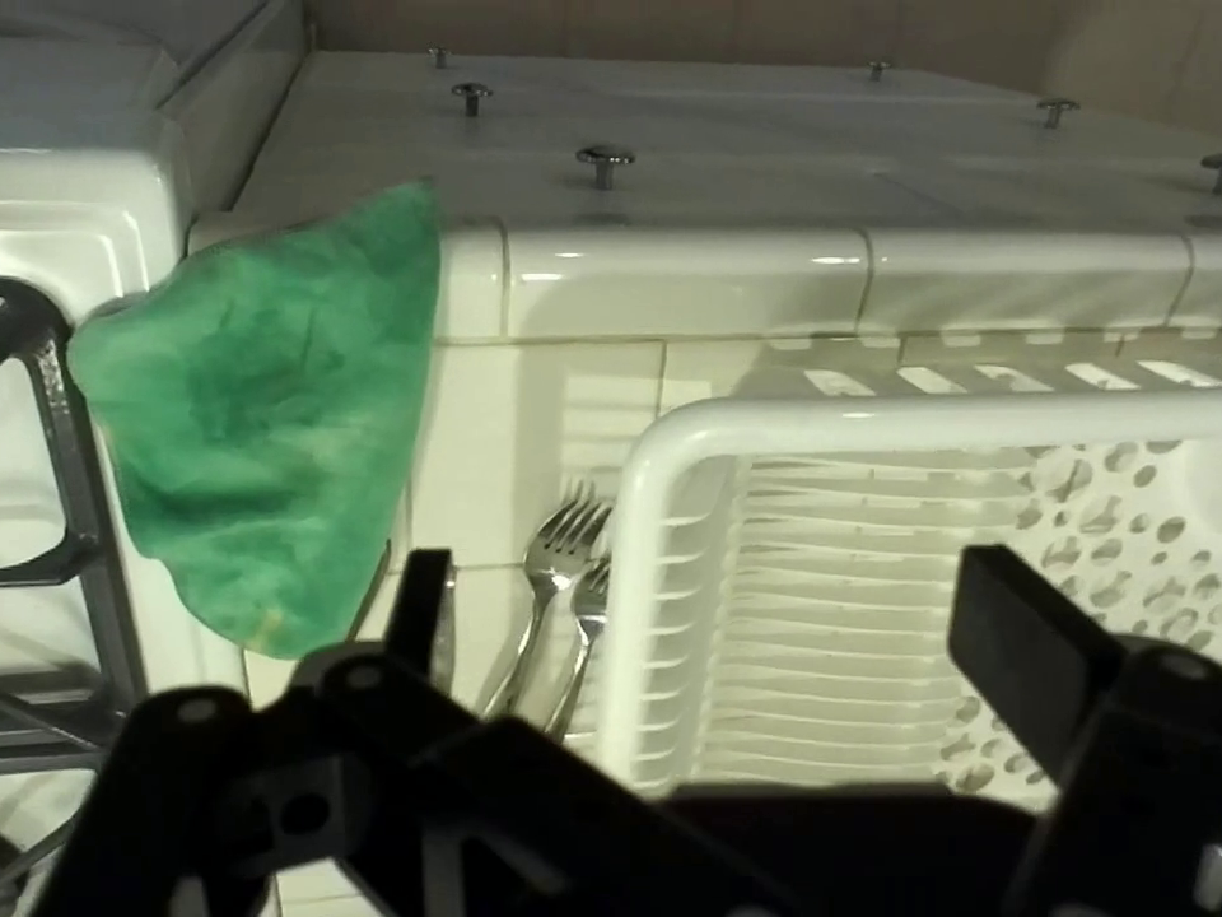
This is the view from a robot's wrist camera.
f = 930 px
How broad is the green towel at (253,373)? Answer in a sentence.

For the green towel at (253,373), the width is 133 mm.

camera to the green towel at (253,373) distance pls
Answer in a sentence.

Looking through the camera, the green towel at (253,373) is about 371 mm away.

